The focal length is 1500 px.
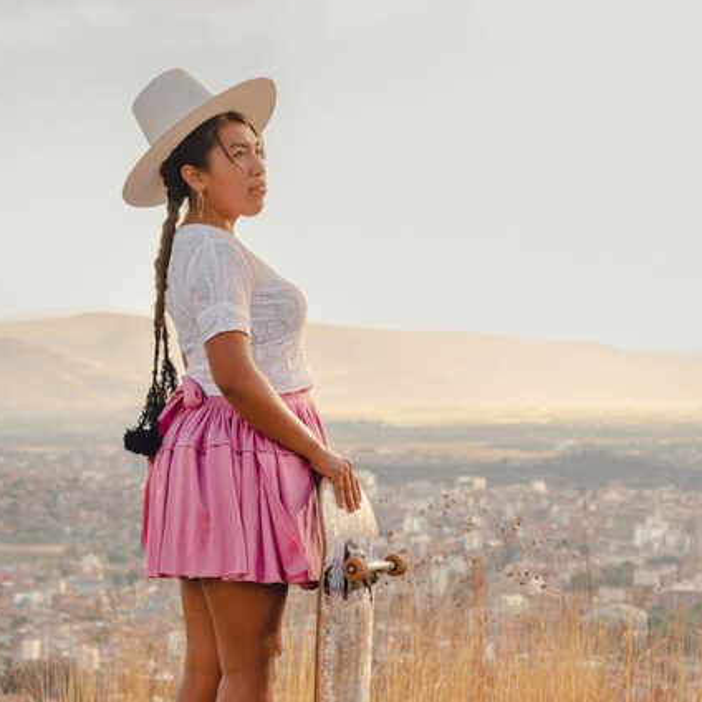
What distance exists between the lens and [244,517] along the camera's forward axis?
12.6 feet

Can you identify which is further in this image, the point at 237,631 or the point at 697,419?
the point at 697,419

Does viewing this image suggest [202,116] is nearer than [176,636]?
Yes

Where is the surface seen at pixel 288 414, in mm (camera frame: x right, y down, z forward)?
(-160, 164, 3836)

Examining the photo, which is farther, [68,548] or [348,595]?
[68,548]

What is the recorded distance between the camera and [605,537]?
1209cm

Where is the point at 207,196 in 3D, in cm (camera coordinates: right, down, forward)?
(-39, -42, 408)

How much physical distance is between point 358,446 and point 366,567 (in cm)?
2568

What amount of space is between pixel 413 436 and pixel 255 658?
32.1m

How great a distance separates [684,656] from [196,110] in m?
5.08

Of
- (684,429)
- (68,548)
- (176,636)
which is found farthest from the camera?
(684,429)

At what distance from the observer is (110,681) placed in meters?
7.75

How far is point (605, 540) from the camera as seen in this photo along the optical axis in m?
12.0

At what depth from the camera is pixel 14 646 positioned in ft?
34.4

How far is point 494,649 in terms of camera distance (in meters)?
7.70

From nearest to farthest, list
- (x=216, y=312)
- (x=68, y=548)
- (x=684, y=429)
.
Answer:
(x=216, y=312) → (x=68, y=548) → (x=684, y=429)

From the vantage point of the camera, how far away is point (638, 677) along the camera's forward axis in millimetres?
7619

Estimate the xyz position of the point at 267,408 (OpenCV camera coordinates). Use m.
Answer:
(-0.21, 0.15, 3.80)

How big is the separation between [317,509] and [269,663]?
0.44 metres

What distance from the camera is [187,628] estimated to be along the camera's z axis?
4094mm

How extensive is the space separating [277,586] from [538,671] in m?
3.75

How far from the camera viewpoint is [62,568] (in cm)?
1734

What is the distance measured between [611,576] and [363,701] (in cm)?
634
